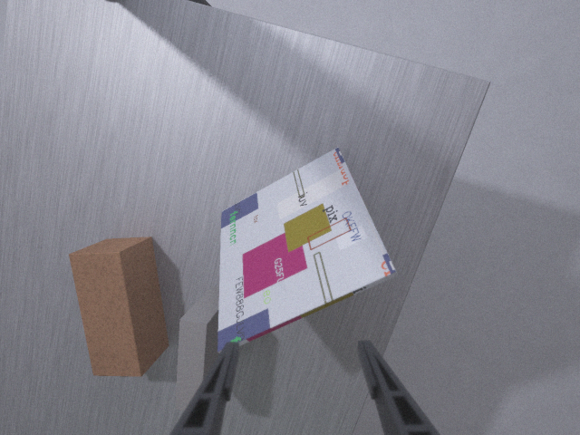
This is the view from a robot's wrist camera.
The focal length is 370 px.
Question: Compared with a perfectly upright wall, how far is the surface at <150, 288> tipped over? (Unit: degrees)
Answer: approx. 0 deg

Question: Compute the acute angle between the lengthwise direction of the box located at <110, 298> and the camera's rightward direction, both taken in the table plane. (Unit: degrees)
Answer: approx. 85 deg

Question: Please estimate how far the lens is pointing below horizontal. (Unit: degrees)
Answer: approx. 76 deg

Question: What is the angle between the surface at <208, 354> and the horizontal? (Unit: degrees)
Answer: approx. 89 deg

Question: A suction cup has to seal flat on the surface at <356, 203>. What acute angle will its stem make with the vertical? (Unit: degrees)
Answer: approx. 58 deg

